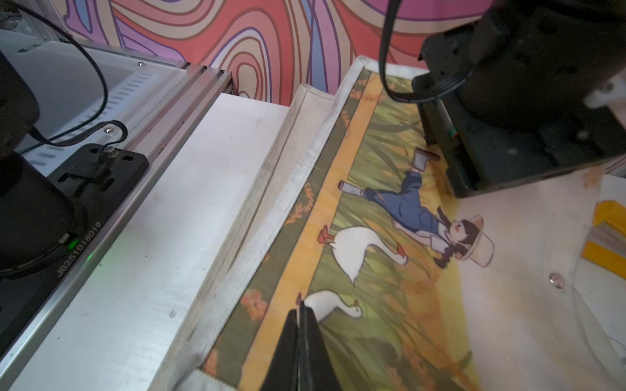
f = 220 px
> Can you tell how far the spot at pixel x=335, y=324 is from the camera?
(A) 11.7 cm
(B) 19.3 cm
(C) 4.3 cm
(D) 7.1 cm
(A) 11.7 cm
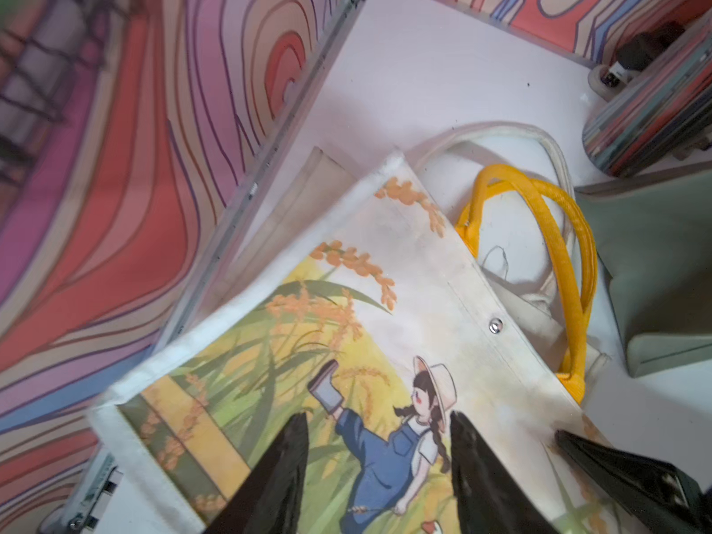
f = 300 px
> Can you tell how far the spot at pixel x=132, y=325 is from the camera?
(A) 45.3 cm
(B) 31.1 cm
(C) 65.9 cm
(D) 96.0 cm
(B) 31.1 cm
